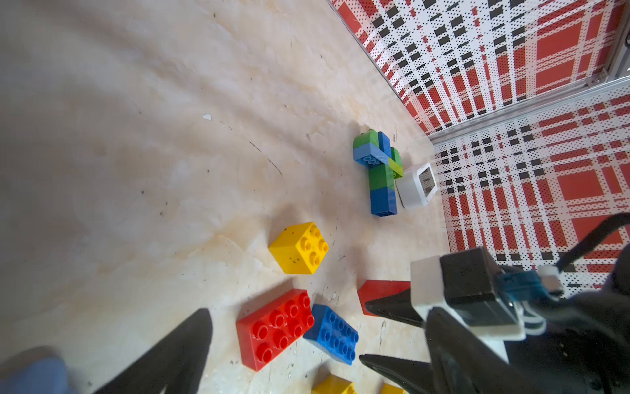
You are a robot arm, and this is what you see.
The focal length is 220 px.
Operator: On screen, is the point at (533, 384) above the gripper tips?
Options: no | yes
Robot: no
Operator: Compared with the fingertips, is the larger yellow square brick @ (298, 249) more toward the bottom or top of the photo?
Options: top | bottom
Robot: top
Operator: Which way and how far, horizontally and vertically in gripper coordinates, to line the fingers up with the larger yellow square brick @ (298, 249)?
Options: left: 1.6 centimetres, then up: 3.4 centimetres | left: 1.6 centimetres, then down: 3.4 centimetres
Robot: left: 1.6 centimetres, then down: 3.4 centimetres
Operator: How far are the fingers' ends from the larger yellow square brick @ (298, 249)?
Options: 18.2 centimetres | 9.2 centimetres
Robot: 9.2 centimetres
